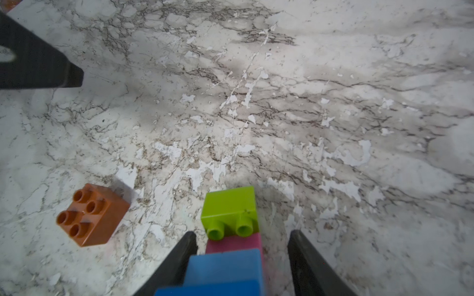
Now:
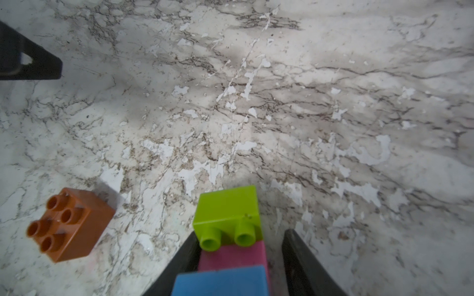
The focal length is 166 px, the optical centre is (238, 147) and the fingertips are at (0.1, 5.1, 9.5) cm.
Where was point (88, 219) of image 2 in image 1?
[108, 211]
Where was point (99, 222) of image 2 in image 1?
[116, 214]
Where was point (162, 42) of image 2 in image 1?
[170, 54]
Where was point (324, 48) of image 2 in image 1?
[316, 62]
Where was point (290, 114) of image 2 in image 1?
[285, 121]
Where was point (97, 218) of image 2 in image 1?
[115, 211]
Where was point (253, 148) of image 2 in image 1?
[252, 150]
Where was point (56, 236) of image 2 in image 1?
[82, 224]
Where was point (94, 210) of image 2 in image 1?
[113, 202]
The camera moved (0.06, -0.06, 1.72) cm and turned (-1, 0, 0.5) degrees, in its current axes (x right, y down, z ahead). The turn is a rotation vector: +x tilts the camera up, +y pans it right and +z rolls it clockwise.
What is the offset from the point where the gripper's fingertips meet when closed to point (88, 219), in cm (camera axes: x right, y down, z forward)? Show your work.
In image 1: (108, 211)
Lens distortion: small
Without the rotation = (108, 211) rotated by (1, 0, -0.5) degrees = (109, 209)
Parallax in x = 109 - 88 = 21 px
Pixels from centre = 109 - 238 = -129 px
Depth = (focal length * move right - pixels from centre * move ahead) / parallax = (166 * 0.06 - (-129) * 1.72) / 21 = (9.96 - (-221.88)) / 21 = 231.84 / 21 = 11.0 cm
Right of the camera ≈ -10.0 cm
Down from the camera ≈ 4.5 cm
Offset = (right, down, depth) - fingertips = (-10.0, 4.5, 11.0) - (0.1, 5.1, 9.5) = (-10.1, -0.6, 1.5) cm
Between the fingers? no
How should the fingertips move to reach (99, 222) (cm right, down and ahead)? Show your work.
In image 1: (116, 214)
Lens distortion: small
Without the rotation = (116, 214) rotated by (1, 0, -0.5) degrees = (117, 212)
Parallax in x = 117 - 99 = 18 px
Pixels from centre = 117 - 238 = -121 px
Depth = (focal length * move right - pixels from centre * move ahead) / parallax = (166 * 0.06 - (-121) * 1.72) / 18 = (9.96 - (-208.12)) / 18 = 218.08 / 18 = 12.1 cm
Right of the camera ≈ -10.2 cm
Down from the camera ≈ 5.1 cm
Offset = (right, down, depth) - fingertips = (-10.2, 5.1, 12.1) - (0.1, 5.1, 9.5) = (-10.3, 0.0, 2.6) cm
Between the fingers? no
